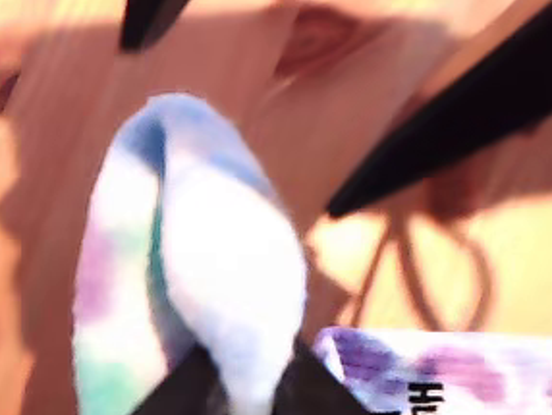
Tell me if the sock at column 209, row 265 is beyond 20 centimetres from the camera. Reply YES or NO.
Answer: NO.
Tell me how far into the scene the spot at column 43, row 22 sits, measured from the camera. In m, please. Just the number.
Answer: 0.342
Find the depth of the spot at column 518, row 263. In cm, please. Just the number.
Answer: 34.2
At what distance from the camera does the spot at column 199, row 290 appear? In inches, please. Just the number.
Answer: 4.3
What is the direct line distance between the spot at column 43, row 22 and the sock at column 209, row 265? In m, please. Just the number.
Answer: 0.261
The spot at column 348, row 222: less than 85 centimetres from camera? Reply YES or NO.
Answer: YES.
